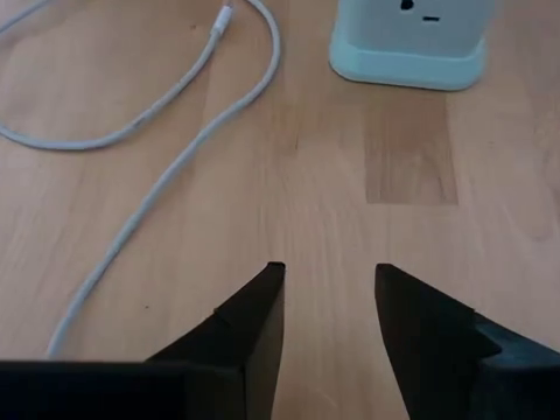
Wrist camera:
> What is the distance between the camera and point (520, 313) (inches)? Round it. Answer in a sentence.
The estimated depth of point (520, 313) from the camera is 6 in.
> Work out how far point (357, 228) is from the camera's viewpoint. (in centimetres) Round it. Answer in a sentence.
Point (357, 228) is at a depth of 18 cm.
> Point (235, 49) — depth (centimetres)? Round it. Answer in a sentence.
The distance between the lens and point (235, 49) is 23 cm.
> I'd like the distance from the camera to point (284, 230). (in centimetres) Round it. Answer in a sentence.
The range from the camera to point (284, 230) is 18 cm.
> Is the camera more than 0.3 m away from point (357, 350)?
no
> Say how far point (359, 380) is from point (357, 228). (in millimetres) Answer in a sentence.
Measured in 3D, the distance from point (359, 380) to point (357, 228) is 66 mm.
